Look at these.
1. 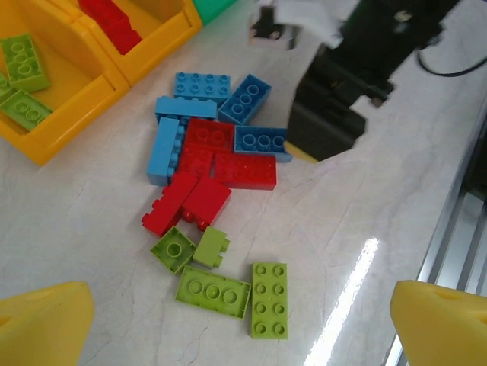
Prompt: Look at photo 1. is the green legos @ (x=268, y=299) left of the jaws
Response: No.

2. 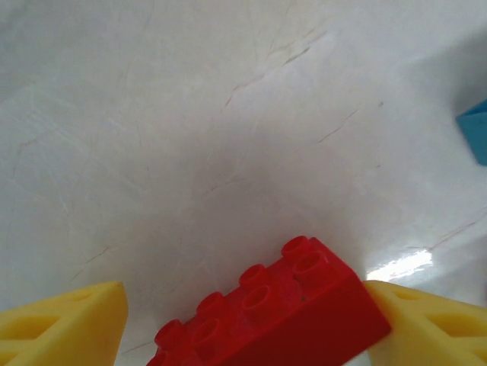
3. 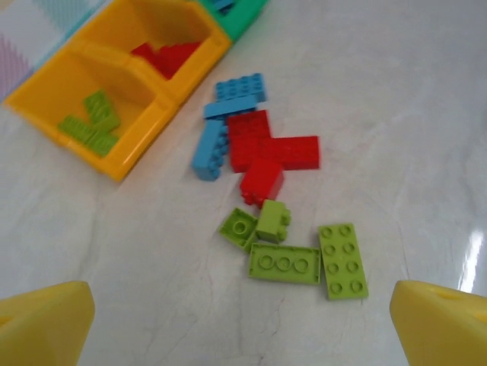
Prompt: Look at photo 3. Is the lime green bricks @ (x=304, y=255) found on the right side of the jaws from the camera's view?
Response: Yes.

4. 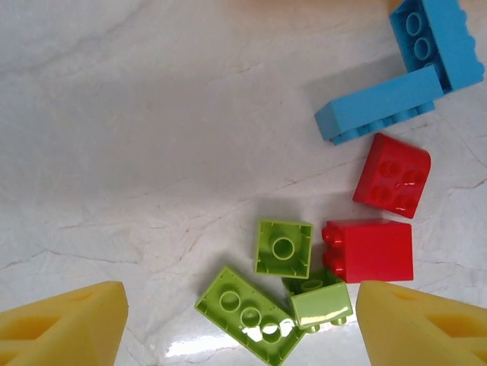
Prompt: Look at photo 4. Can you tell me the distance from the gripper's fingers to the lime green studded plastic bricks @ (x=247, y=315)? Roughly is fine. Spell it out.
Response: One hundred three millimetres.

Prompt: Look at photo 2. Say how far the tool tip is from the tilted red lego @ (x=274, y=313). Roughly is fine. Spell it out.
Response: Twenty-three millimetres.

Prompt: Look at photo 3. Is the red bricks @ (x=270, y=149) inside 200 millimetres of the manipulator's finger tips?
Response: No.

